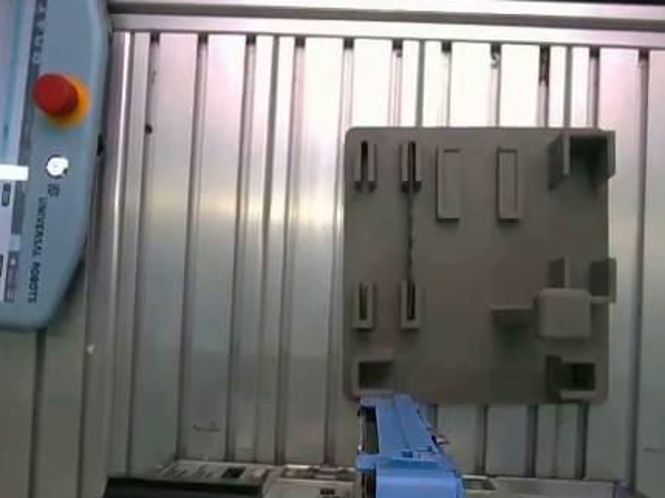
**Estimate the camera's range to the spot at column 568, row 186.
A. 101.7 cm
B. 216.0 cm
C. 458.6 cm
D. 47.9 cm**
D. 47.9 cm

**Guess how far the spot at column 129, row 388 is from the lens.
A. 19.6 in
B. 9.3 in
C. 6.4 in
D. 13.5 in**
A. 19.6 in

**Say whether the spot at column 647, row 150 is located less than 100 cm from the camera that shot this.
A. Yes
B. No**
A. Yes

